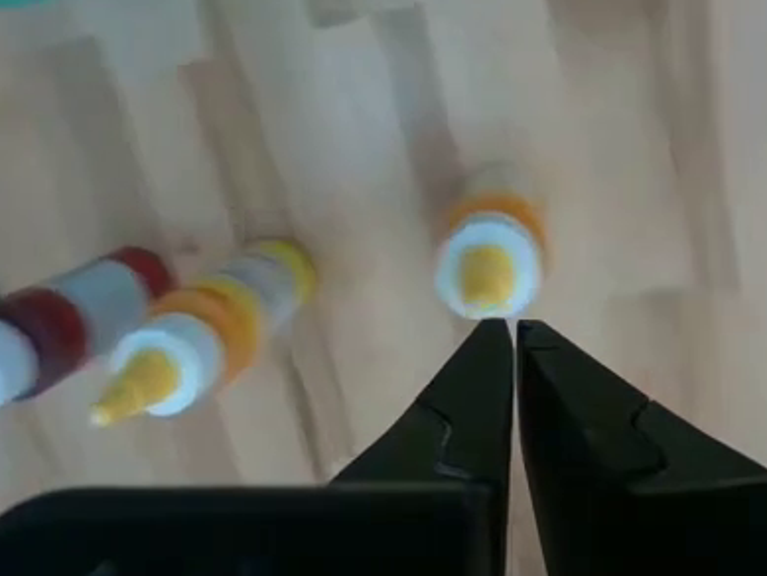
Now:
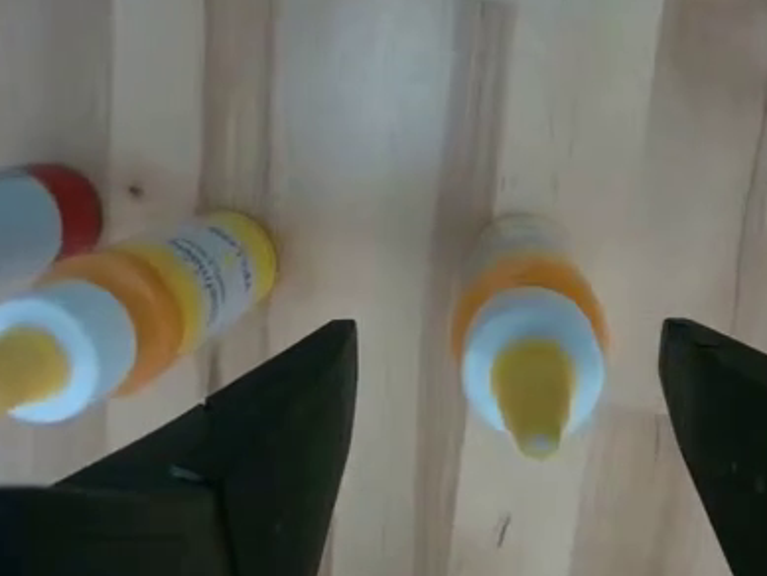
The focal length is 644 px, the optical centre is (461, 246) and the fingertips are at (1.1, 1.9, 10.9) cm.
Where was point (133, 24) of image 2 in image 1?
[142, 123]
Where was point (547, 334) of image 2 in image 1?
[486, 240]
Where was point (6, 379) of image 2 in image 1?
[142, 385]
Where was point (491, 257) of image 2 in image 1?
[458, 204]
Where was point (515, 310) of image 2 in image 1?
[463, 232]
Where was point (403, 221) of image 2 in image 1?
[394, 201]
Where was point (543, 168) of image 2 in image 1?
[489, 125]
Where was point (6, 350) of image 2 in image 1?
[138, 365]
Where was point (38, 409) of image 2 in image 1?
[162, 406]
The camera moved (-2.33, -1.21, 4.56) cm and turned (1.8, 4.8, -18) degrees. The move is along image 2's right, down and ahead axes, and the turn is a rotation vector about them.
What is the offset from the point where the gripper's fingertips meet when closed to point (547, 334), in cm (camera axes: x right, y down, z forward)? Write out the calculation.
In image 1: (486, 240)
Lens distortion: small
Corrected for the turn = (486, 240) rotated by (-1.8, -4.8, 18) degrees = (430, 260)
Parallax in x = 430 − 547 = -117 px
Pixels from centre = 430 − 461 = -31 px
Depth = (focal length × move right − pixels from centre × move ahead) ÷ parallax = (644 × (-2.33) − (-31) × 4.56) ÷ (-117) = (-1500.52 − (-141.36)) ÷ (-117) = -1359.16 ÷ (-117) = 11.6 cm
Right of the camera = (x − centre x) × depth ÷ focal length = (547 − 461) × 11.6 ÷ 644 = 1.5 cm
Down from the camera = (y − centre y) × depth ÷ focal length = (334 − 246) × 11.6 ÷ 644 = 1.6 cm
Offset = (right, down, depth) − fingertips = (1.5, 1.6, 11.6) − (1.1, 1.9, 10.9) = (0.4, -0.3, 0.7) cm
Would the fingertips close on that exact spot? maybe
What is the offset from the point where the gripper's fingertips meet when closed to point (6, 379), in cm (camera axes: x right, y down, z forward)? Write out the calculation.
In image 1: (142, 385)
Lens distortion: small
Corrected for the turn = (142, 385) rotated by (-1.8, -4.8, 18) degrees = (38, 293)
Parallax in y = 293 − 379 = -86 px
Pixels from centre = 293 − 246 = 47 px
Depth = (focal length × move down − pixels from centre × move ahead) ÷ parallax = (644 × (-1.21) − 47 × 4.56) ÷ (-86) = (-779.24 − 214.32) ÷ (-86) = -993.56 ÷ (-86) = 11.6 cm
Right of the camera = (x − centre x) × depth ÷ focal length = (6 − 461) × 11.6 ÷ 644 = -8.2 cm
Down from the camera = (y − centre y) × depth ÷ focal length = (379 − 246) × 11.6 ÷ 644 = 2.4 cm
Offset = (right, down, depth) − fingertips = (-8.2, 2.4, 11.6) − (1.1, 1.9, 10.9) = (-9.3, 0.5, 0.7) cm
Would the fingertips close on that exact spot? no
